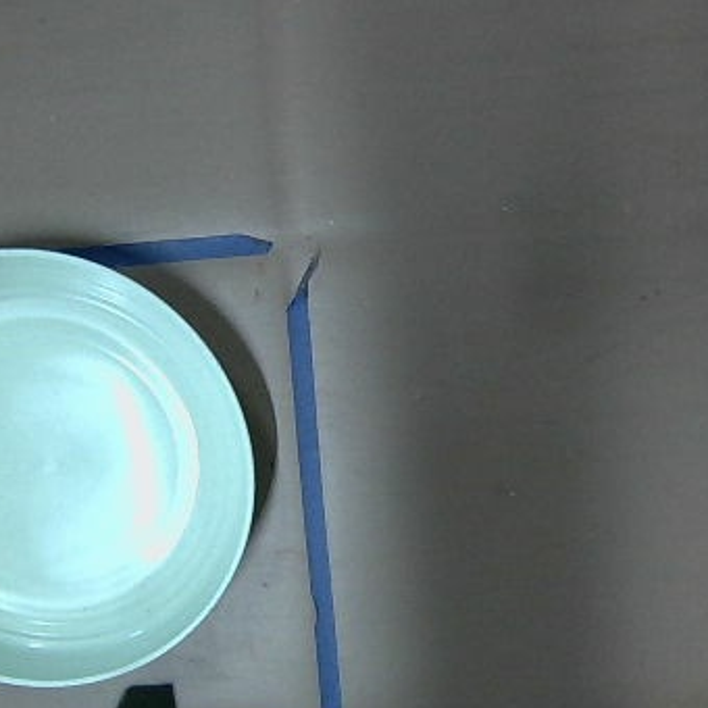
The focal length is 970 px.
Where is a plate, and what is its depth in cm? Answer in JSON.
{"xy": [36, 473], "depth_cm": 44.5}
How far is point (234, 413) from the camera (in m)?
0.43
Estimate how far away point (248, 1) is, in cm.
41.1
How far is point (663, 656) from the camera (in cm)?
45.7
